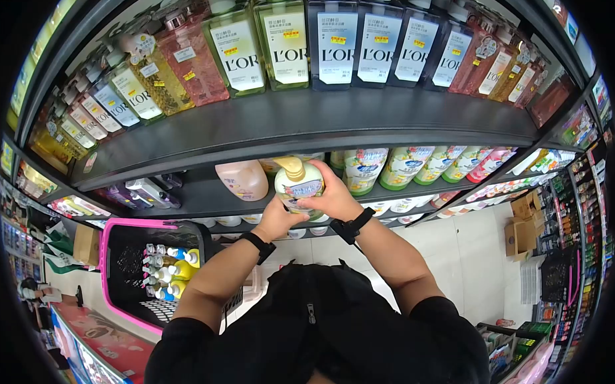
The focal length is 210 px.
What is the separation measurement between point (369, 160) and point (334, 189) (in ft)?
0.350

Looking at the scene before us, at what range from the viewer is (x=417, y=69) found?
0.280m

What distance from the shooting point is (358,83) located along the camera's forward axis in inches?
12.47

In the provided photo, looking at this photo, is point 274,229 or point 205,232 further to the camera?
point 205,232

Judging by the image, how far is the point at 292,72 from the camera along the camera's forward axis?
0.292 meters

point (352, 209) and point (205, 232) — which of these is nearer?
point (352, 209)

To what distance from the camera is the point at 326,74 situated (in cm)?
28.9

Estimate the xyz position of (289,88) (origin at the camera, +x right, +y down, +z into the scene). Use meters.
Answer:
(-0.032, -0.187, 0.335)

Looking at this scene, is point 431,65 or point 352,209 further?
point 352,209

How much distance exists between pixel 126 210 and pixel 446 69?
1.097 metres

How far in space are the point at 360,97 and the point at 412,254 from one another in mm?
323

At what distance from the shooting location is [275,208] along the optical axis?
1.539 feet

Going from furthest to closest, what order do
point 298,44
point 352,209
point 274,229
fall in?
1. point 274,229
2. point 352,209
3. point 298,44

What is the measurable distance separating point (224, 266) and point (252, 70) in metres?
0.363

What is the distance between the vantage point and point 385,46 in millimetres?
237

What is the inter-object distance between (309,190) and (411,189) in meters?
0.407

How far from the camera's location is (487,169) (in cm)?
48.2

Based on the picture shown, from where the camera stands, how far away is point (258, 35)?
221 millimetres

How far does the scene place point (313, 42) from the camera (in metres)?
0.235

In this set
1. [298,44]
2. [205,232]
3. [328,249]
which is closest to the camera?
[298,44]

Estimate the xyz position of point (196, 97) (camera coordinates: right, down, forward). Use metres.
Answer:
(-0.214, -0.178, 0.319)

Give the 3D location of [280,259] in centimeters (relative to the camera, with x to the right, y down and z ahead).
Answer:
(-17.7, 45.0, 130.5)

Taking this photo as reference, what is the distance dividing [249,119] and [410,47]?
0.309m
